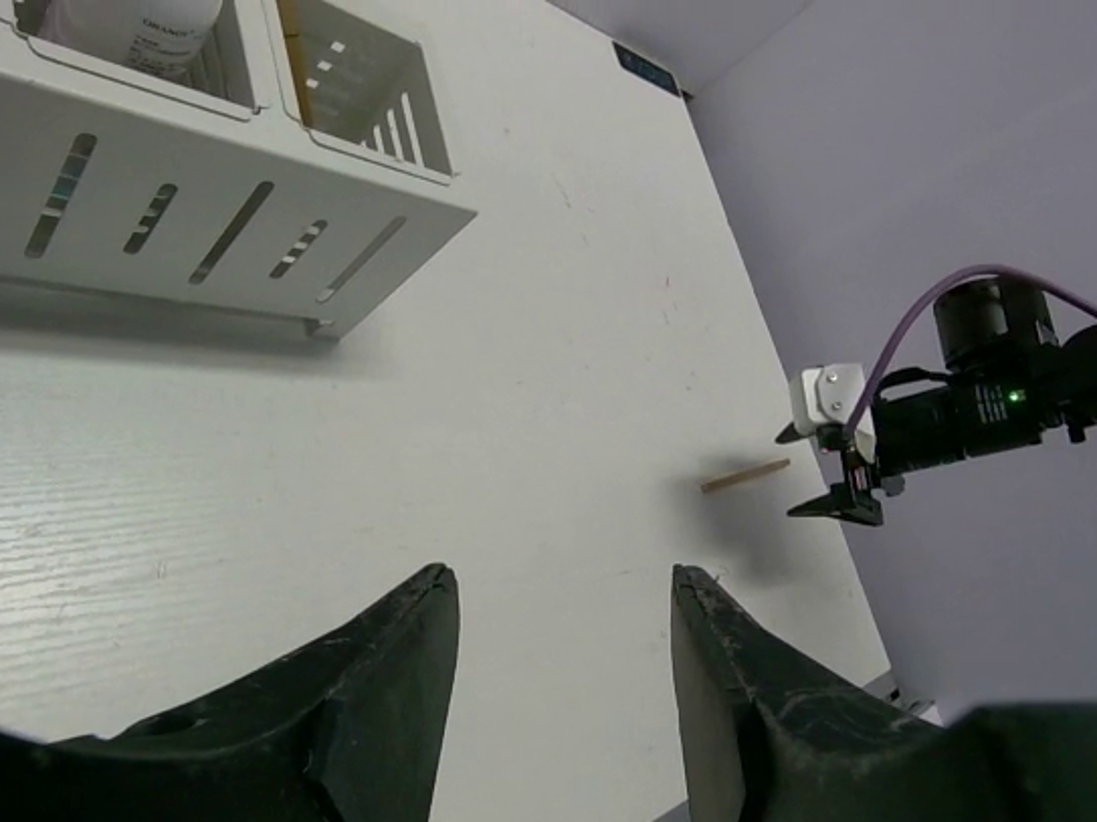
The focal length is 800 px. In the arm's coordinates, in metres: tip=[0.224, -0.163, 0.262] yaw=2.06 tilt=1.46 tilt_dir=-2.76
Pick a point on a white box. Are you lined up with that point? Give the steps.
White box: pixel (203, 192)
Going straight down, the gripper lands at: (110, 767)
Offset right in the picture ~ -0.056 m, after correcting for the viewing angle (in raw pixels, the point is right of the landing spot)
Offset up in the picture ~ 0.191 m
Picture right, in the arm's axes = (cos(yaw), sin(yaw)) = (cos(2.06), sin(2.06)) = (-0.470, 0.883)
Picture up, in the arm's axes = (-sin(yaw), cos(yaw)) = (-0.883, -0.470)
Move = offset right * picture right + offset up * picture up = -0.056 * (-0.470, 0.883) + 0.191 * (-0.883, -0.470) = (-0.142, -0.139) m
Goal = tip + move = (0.224, -0.163) + (-0.142, -0.139) = (0.082, -0.302) m
Length of the move = sqrt((-0.142)**2 + (-0.139)**2) = 0.199 m
Lined up (within 0.02 m)? 0.199 >= 0.02, so no
